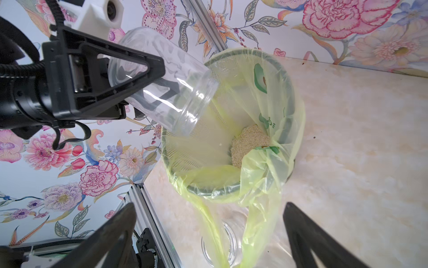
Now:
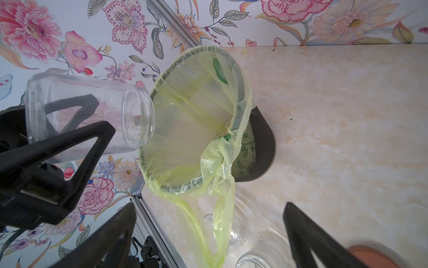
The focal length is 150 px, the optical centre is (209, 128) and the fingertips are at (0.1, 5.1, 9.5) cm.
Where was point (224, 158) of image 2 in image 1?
[269, 172]
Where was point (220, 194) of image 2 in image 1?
[256, 207]
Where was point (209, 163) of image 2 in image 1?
[250, 173]
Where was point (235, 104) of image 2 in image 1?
[281, 116]
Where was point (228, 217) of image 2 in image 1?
[263, 234]
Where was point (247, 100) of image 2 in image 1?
[301, 115]
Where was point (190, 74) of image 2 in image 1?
[223, 75]
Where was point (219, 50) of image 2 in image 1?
[267, 56]
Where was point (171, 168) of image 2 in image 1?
[192, 167]
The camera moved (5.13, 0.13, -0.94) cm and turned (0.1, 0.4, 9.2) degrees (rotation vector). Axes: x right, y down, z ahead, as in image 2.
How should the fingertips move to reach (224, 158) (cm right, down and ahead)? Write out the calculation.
Match in image 1: (269, 172)
Lens distortion: small
Without the rotation = (269, 172) rotated by (-0.1, -0.4, -9.2) degrees = (274, 162)
Disparity in x = 274 - 224 = 50 px
Pixels from centre = 274 - 209 = 65 px
Depth = (focal length * move right - pixels from centre * move ahead) / disparity = (150 * 5.13 - 65 * (-0.94)) / 50 = (769.5 - (-61.1)) / 50 = 830.6 / 50 = 16.6 cm
Right of the camera: about 1.7 cm
Down from the camera: about 3.1 cm
From the fingertips = (right, down, depth) - fingertips = (1.7, 3.1, 16.6) - (0.1, 5.1, 9.5) = (1.6, -2.0, 7.1) cm
Would closing now pinch that exact spot? no
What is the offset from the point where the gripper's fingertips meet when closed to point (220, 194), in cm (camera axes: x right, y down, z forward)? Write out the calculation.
Match in image 1: (256, 207)
Lens distortion: small
Without the rotation = (256, 207) rotated by (-0.1, -0.4, -9.2) degrees = (267, 199)
Disparity in x = 267 - 220 = 47 px
Pixels from centre = 267 - 209 = 58 px
Depth = (focal length * move right - pixels from centre * move ahead) / disparity = (150 * 5.13 - 58 * (-0.94)) / 47 = (769.5 - (-54.52)) / 47 = 824.02 / 47 = 17.5 cm
Right of the camera: about 1.4 cm
Down from the camera: about 7.1 cm
From the fingertips = (right, down, depth) - fingertips = (1.4, 7.1, 17.5) - (0.1, 5.1, 9.5) = (1.3, 2.0, 8.0) cm
Would closing now pinch that exact spot? no
